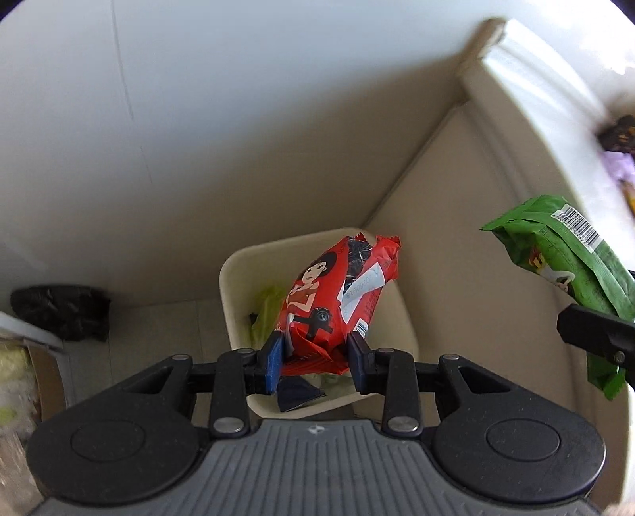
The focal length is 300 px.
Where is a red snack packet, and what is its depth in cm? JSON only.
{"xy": [337, 294], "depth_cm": 15.7}
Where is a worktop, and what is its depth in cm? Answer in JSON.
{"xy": [532, 99], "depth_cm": 20.9}
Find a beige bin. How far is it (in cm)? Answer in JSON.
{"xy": [238, 262], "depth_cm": 36.5}
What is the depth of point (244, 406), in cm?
6.7
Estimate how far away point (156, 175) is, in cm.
29.3
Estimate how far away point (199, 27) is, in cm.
15.6
